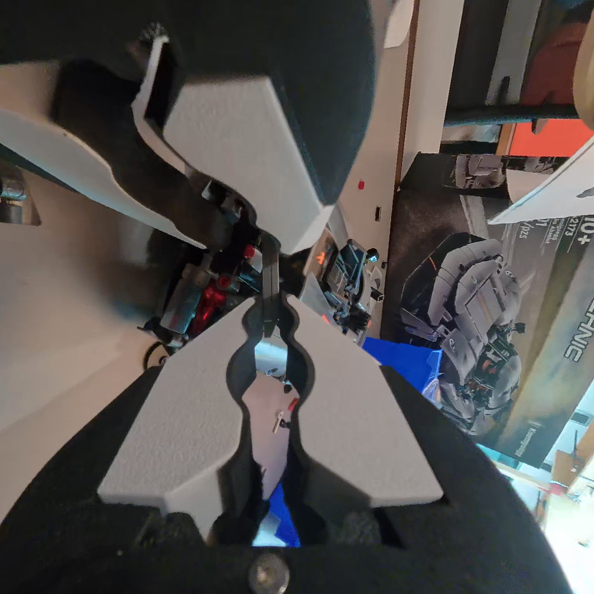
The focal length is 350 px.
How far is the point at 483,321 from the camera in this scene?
18.78 inches

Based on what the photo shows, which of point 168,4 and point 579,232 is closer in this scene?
point 168,4

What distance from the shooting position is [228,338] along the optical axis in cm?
10.2

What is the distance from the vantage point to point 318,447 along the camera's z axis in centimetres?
7.0

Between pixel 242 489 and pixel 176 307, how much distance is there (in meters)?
0.10

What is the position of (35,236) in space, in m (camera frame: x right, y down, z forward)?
(-0.104, -0.023, 0.135)

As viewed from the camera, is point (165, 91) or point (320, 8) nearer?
point (320, 8)

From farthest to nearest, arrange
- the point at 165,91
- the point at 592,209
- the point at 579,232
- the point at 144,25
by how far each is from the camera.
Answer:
1. the point at 579,232
2. the point at 592,209
3. the point at 165,91
4. the point at 144,25

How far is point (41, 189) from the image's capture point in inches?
5.29

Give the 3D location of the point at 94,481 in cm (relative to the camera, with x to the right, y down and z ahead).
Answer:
(-3.8, 3.5, 5.9)

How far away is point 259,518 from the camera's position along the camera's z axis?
0.35 m

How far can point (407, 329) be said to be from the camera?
1.798 feet

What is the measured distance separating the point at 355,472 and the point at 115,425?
52mm

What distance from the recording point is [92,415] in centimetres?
17.1

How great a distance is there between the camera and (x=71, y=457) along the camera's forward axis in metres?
0.06

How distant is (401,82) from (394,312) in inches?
11.38

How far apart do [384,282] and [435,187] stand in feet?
0.46
